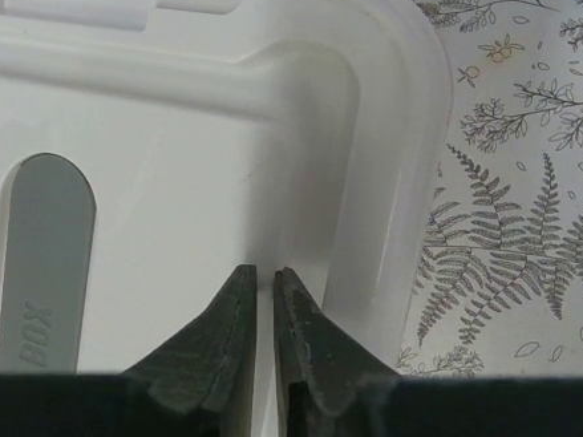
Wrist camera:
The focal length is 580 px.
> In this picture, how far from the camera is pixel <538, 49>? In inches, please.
~10.5 in
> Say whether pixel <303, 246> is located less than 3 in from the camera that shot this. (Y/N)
N
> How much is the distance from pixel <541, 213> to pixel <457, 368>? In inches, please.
~3.5 in
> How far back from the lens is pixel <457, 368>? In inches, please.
~11.6 in
